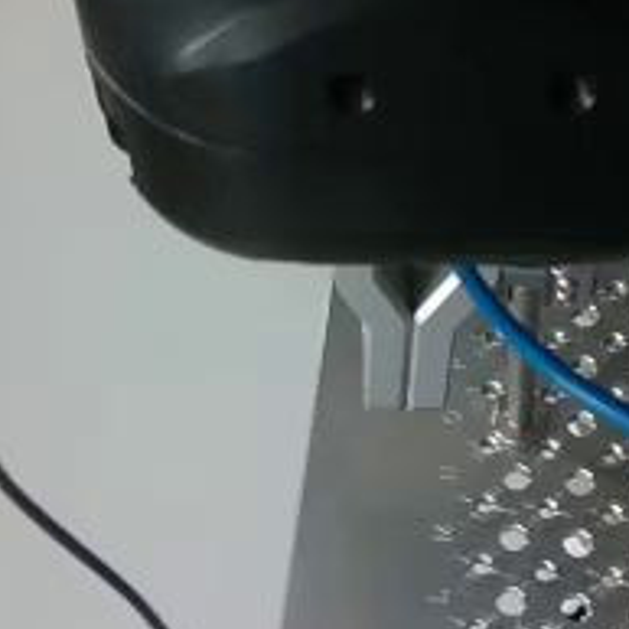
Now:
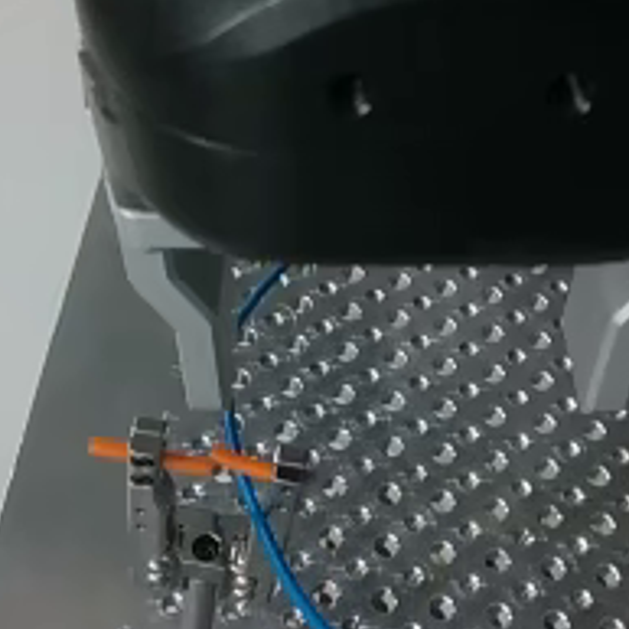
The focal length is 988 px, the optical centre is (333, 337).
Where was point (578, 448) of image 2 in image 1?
out of view
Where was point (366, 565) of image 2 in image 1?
out of view
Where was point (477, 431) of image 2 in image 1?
out of view
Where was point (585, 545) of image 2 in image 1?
out of view
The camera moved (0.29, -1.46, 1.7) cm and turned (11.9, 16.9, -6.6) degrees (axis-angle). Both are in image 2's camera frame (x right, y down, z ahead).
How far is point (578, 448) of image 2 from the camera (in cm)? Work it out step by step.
Same point in image 1: out of view, so can't triangulate
Depth by eye ~ 38.4 cm
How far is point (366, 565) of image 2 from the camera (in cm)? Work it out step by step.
Same point in image 1: out of view, so can't triangulate
Depth by eye ~ 34.3 cm
